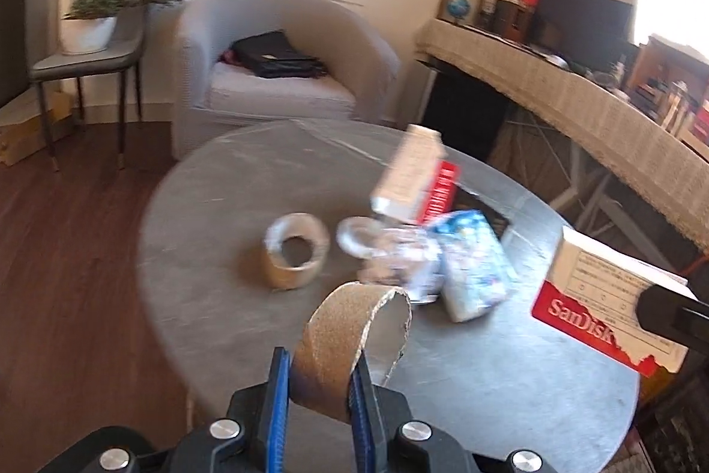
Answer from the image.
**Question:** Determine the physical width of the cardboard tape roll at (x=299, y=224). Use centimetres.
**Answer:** approximately 4.3 centimetres

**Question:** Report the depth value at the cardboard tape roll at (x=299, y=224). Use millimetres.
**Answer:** approximately 270 millimetres

